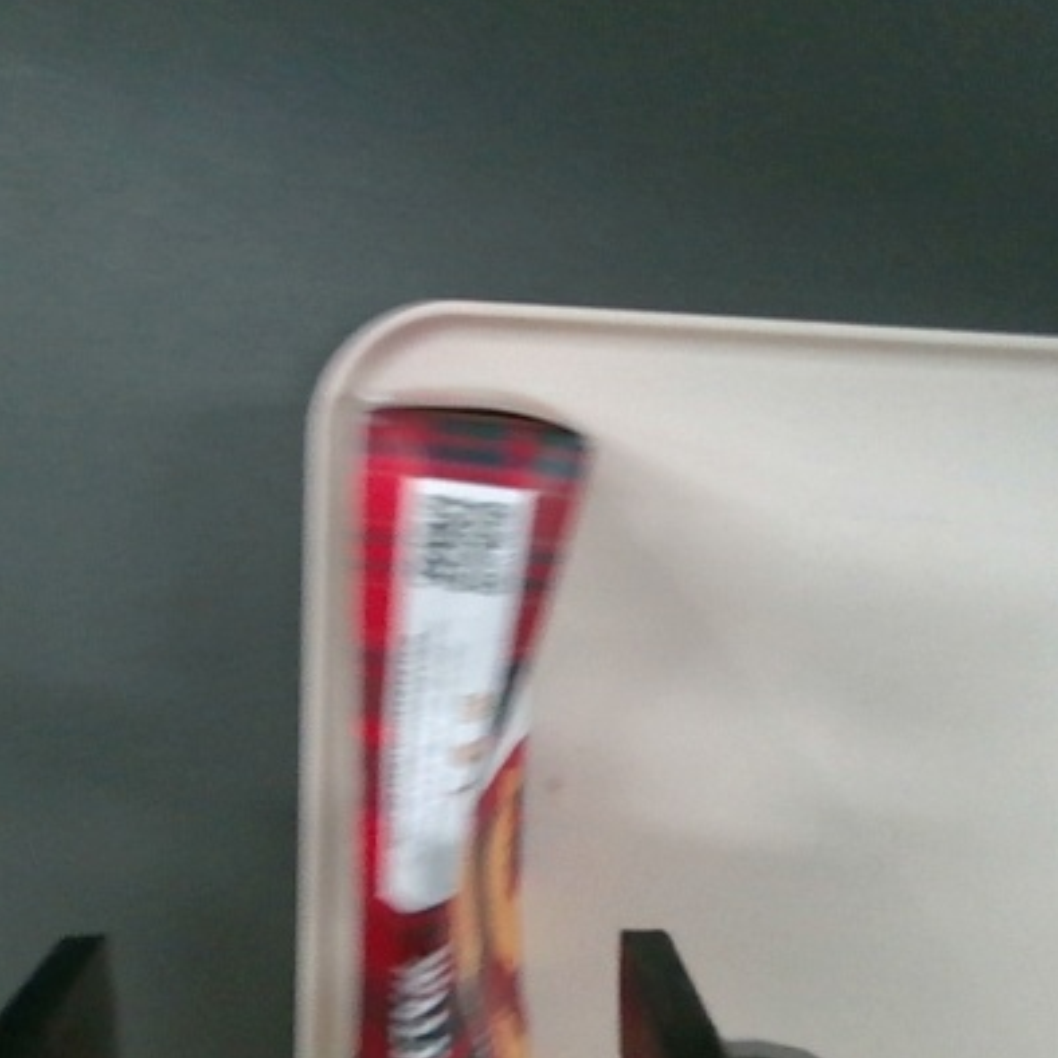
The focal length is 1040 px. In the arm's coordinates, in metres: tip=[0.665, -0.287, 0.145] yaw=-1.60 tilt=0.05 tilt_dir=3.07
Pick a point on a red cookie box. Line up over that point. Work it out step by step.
Red cookie box: pixel (449, 847)
Spot straight below the gripper: (364, 895)
Offset right in the image: about 0.015 m
Offset up in the image: about 0.009 m
Image right, in the arm's axes = (cos(yaw), sin(yaw)) = (cos(-1.60), sin(-1.60)) = (-0.029, -1.000)
Image up, in the arm's axes = (-sin(yaw), cos(yaw)) = (1.000, -0.029)
Move = offset right * image right + offset up * image up = 0.015 * (-0.029, -1.000) + 0.009 * (1.000, -0.029) = (0.009, -0.015) m
Target = tip + move = (0.665, -0.287) + (0.009, -0.015) = (0.674, -0.302) m
Length of the move = sqrt(0.009^2 + (-0.015)^2) = 0.017 m
Lined up before moving (within 0.02 m)? 0.017 < 0.02, so yes
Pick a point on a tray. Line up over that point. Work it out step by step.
Tray: pixel (908, 742)
Spot straight below the gripper: (364, 895)
Offset right in the image: about 0.144 m
Offset up in the image: about -0.010 m (as if seen from straight overhead; perspective puts the point's pixel above the landing spot)
Image right, in the arm's axes = (cos(yaw), sin(yaw)) = (cos(-1.60), sin(-1.60)) = (-0.029, -1.000)
Image up, in the arm's axes = (-sin(yaw), cos(yaw)) = (1.000, -0.029)
Move = offset right * image right + offset up * image up = 0.144 * (-0.029, -1.000) + (-0.010) * (1.000, -0.029) = (-0.014, -0.144) m
Target = tip + move = (0.665, -0.287) + (-0.014, -0.144) = (0.651, -0.431) m
Length of the move = sqrt((-0.014)^2 + (-0.144)^2) = 0.145 m
Lined up before moving (within 0.02 m)? 0.145 >= 0.02, so no
